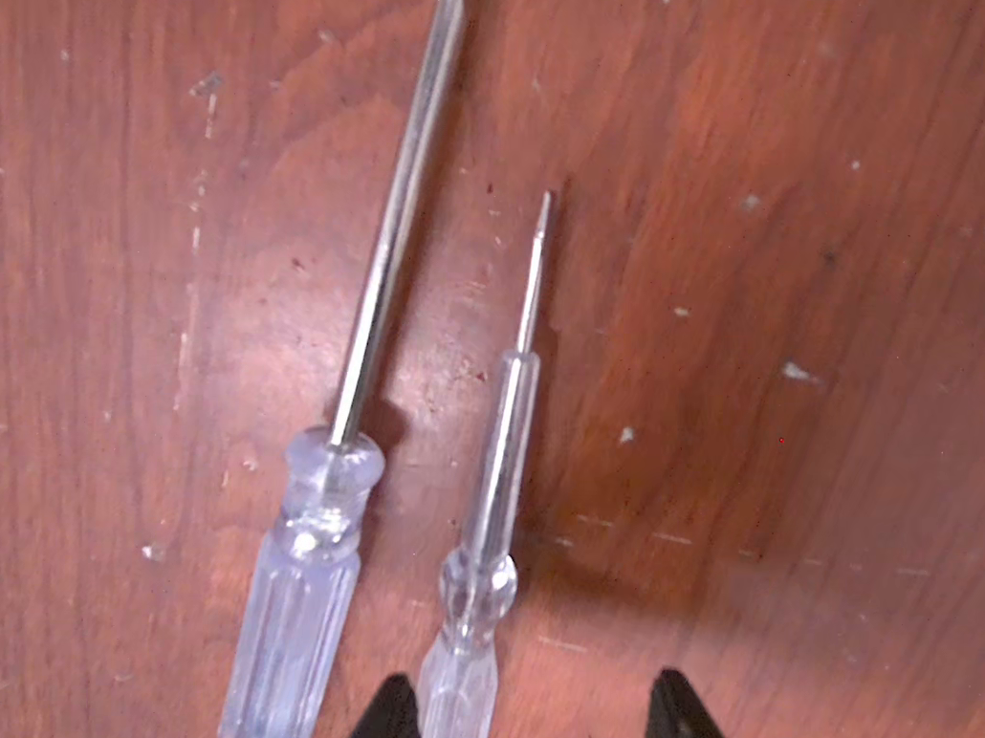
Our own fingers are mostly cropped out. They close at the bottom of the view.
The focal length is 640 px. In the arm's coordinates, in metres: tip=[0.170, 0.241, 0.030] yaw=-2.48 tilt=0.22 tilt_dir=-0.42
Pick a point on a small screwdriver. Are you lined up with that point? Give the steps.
Small screwdriver: at (462, 705)
Spot straight below the gripper: (560, 620)
Gap right in the image: about -0.018 m
Gap up in the image: about -0.016 m
Image right, in the arm's axes = (cos(yaw), sin(yaw)) = (cos(-2.48), sin(-2.48)) = (-0.789, -0.614)
Image up, in the arm's axes = (-sin(yaw), cos(yaw)) = (0.614, -0.789)
Move = gap right * image right + gap up * image up = -0.018 * (-0.789, -0.614) + (-0.016) * (0.614, -0.789) = (0.004, 0.024) m
New position = tip + move = (0.170, 0.241) + (0.004, 0.024) = (0.174, 0.265) m
Distance to move = sqrt(0.004^2 + 0.024^2) = 0.024 m
Lined up (within 0.02 m)? 0.024 >= 0.02, so no
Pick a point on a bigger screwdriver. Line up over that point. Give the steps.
Bigger screwdriver: at (298, 618)
Spot straight below the gripper: (560, 620)
Gap right in the image: about -0.047 m
Gap up in the image: about 0.000 m
Image right, in the arm's axes = (cos(yaw), sin(yaw)) = (cos(-2.48), sin(-2.48)) = (-0.789, -0.614)
Image up, in the arm's axes = (-sin(yaw), cos(yaw)) = (0.614, -0.789)
Move = gap right * image right + gap up * image up = -0.047 * (-0.789, -0.614) + 0.000 * (0.614, -0.789) = (0.037, 0.029) m
New position = tip + move = (0.170, 0.241) + (0.037, 0.029) = (0.207, 0.270) m
Distance to move = sqrt(0.037^2 + 0.029^2) = 0.047 m
Already lined up (within 0.02 m)? 0.047 >= 0.02, so no
